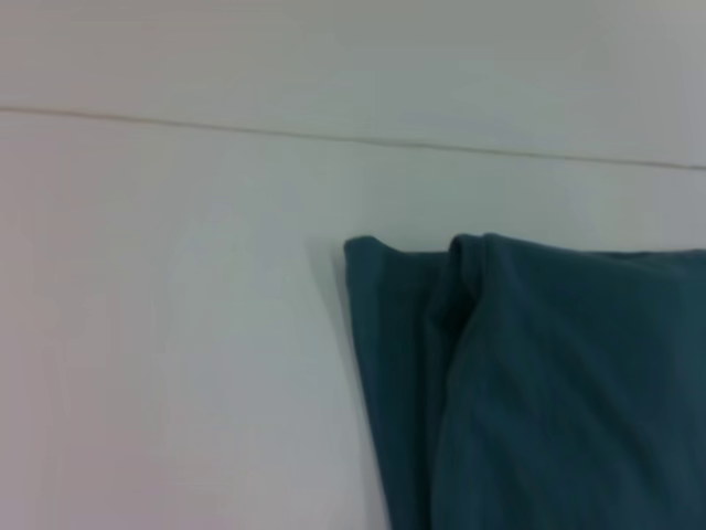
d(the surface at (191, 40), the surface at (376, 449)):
22 cm
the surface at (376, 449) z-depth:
23 cm
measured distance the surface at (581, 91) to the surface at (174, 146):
24 cm
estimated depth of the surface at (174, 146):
29 cm
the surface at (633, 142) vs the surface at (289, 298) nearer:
The surface at (289, 298)
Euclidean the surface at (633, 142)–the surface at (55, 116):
30 cm
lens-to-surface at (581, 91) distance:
40 cm
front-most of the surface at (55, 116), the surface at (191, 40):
The surface at (55, 116)
